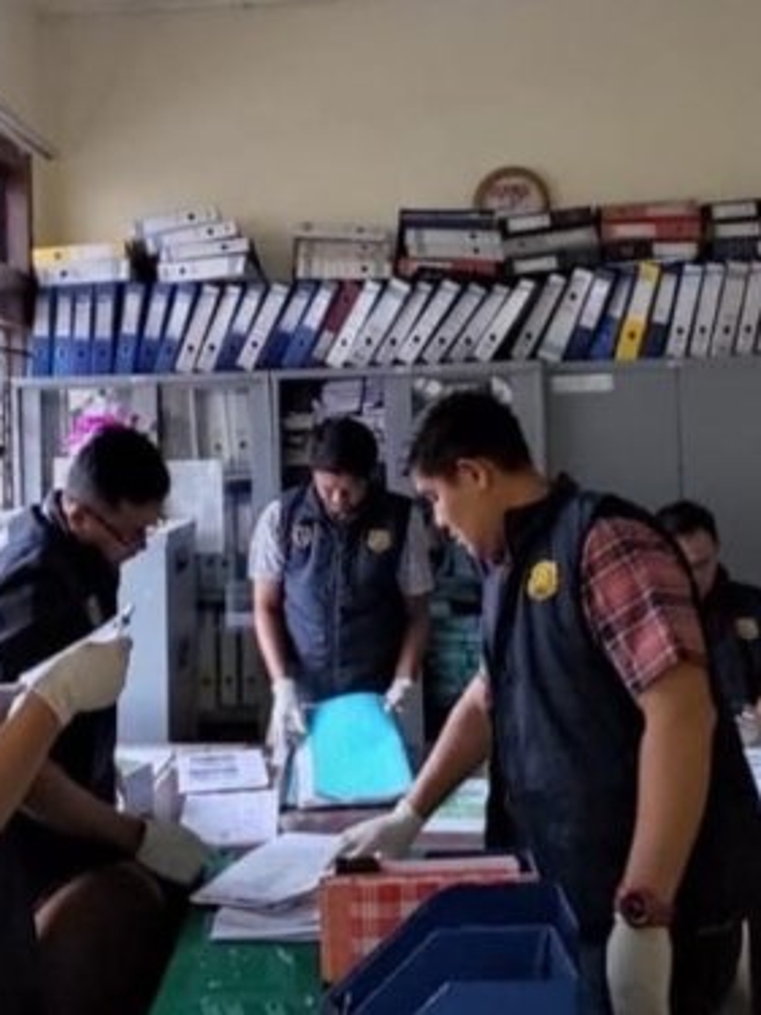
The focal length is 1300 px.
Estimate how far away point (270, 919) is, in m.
1.703
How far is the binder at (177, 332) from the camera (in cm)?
403.9
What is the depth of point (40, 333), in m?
4.090
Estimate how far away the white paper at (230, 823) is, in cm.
231.6
